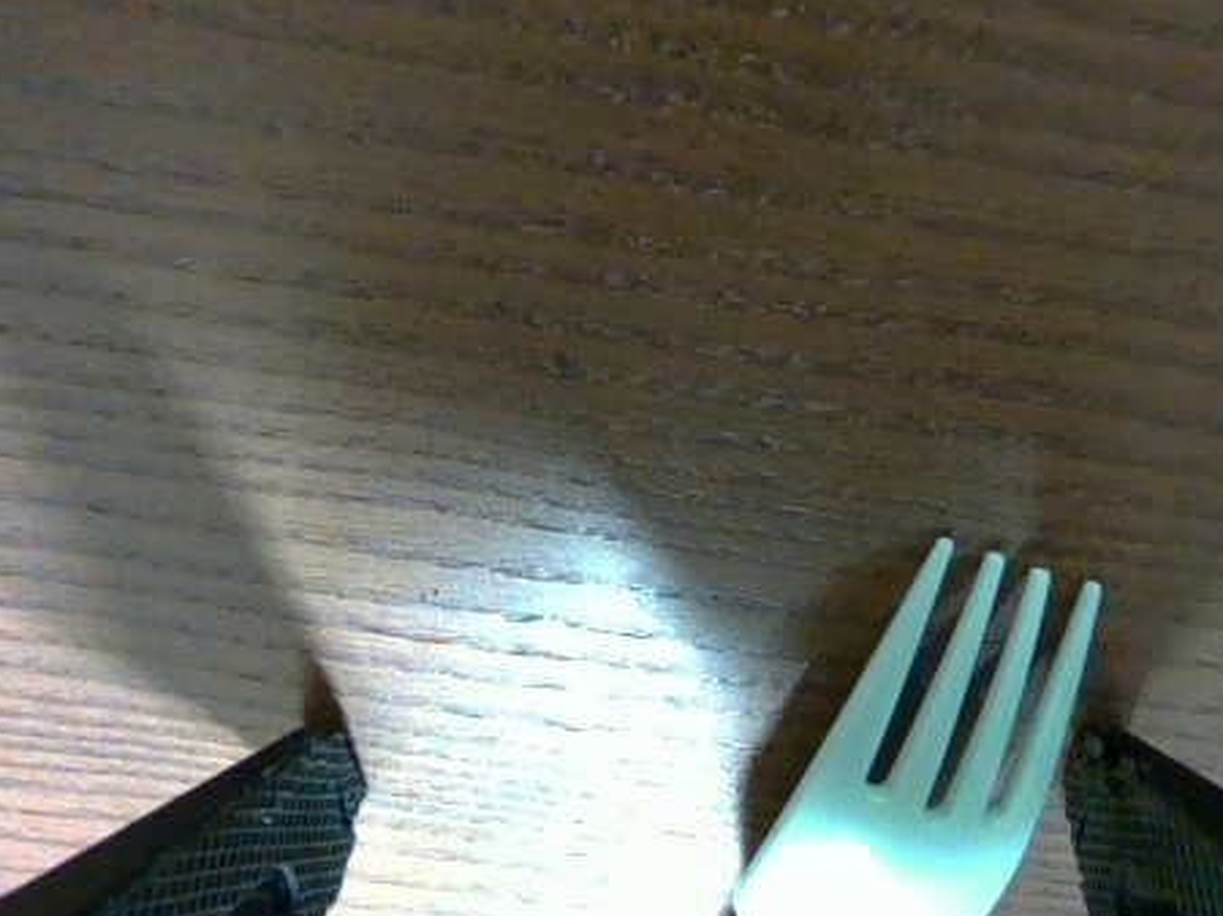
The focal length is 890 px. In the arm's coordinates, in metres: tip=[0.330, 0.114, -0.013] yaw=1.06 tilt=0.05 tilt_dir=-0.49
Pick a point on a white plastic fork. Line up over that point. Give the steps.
White plastic fork: at (879, 871)
Where the gripper would land: (694, 774)
Gap right in the picture ~ 0.018 m
Gap up in the picture ~ 0.001 m
Picture right, in the arm's axes = (cos(yaw), sin(yaw)) = (cos(1.06), sin(1.06)) = (0.489, 0.872)
Picture up, in the arm's axes = (-sin(yaw), cos(yaw)) = (-0.872, 0.489)
Move = gap right * picture right + gap up * picture up = 0.018 * (0.489, 0.872) + 0.001 * (-0.872, 0.489) = (0.008, 0.016) m
Goal = tip + move = (0.330, 0.114) + (0.008, 0.016) = (0.338, 0.130) m
Length of the move = sqrt(0.008**2 + 0.016**2) = 0.018 m
Already lined up (within 0.02 m)? 0.018 < 0.02, so yes
